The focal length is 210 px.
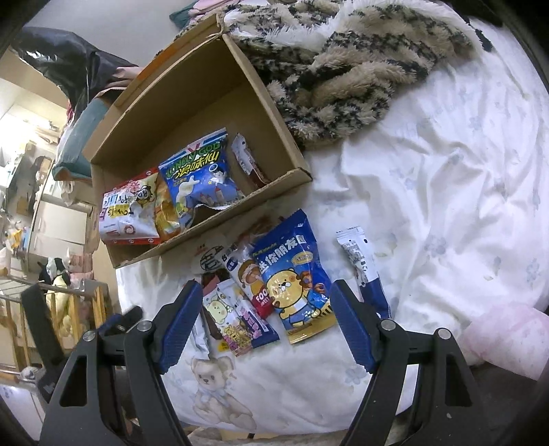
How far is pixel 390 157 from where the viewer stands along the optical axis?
18.6 centimetres

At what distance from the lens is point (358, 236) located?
18.8 centimetres

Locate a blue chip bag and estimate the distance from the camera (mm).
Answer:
(199, 175), 235 mm

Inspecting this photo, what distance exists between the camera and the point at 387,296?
0.530 feet

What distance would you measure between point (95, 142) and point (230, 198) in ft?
0.950

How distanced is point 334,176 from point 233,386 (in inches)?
10.87

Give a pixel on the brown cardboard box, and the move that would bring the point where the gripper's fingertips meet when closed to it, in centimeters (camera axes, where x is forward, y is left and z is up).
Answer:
(274,113), offset (3.3, -0.6, 13.5)

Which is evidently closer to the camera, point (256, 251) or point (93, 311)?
point (256, 251)

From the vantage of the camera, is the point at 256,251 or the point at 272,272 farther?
the point at 256,251

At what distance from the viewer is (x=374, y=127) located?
19.6 centimetres

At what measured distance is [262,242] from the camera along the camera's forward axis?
22.3 centimetres

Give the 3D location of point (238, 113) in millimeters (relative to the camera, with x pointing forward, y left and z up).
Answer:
(259, 38, 158)

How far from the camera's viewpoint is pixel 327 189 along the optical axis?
0.697ft

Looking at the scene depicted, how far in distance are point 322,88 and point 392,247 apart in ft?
0.576

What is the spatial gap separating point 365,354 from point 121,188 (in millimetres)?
314

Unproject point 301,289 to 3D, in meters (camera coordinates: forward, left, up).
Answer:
(0.182, -0.031, -0.055)

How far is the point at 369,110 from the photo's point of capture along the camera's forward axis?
0.593 ft

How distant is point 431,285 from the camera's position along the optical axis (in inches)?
5.59

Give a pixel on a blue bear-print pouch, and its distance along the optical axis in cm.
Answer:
[296,278], 18.7 cm
